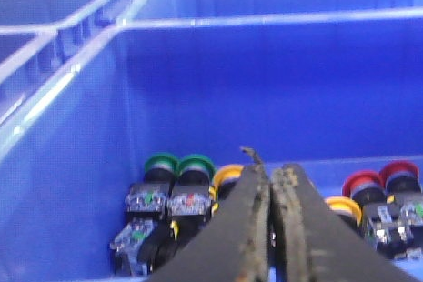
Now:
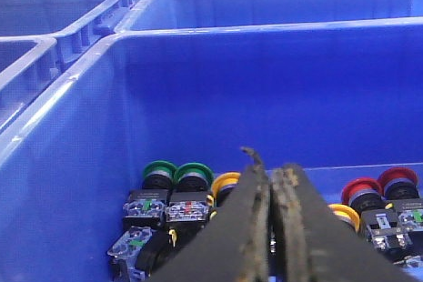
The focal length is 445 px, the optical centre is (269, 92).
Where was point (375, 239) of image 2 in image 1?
[376, 233]
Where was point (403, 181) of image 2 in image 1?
[405, 175]
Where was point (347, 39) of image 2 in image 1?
[350, 32]
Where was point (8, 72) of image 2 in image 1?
[9, 64]
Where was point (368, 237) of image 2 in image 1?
[370, 231]
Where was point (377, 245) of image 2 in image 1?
[378, 239]
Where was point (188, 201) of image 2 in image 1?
[190, 194]
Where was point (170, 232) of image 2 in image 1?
[172, 225]
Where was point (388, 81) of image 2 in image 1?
[391, 74]
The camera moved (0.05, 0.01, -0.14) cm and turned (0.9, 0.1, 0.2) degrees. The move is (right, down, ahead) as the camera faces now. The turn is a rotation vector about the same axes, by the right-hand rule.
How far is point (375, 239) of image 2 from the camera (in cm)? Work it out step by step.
In image 1: (376, 233)
Lens distortion: small
Without the rotation = (376, 233) rotated by (-0.9, -0.1, -0.2) degrees = (376, 240)
Parallax in x = 376 − 375 = 1 px, too small to triangulate
Depth by eye ≈ 34.6 cm
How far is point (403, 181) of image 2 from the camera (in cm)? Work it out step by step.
In image 1: (405, 175)
Lens distortion: small
Without the rotation = (405, 175) rotated by (-0.9, -0.1, -0.2) degrees = (405, 182)
Parallax in x = 405 − 403 = 2 px, too small to triangulate
Depth by eye ≈ 40.9 cm
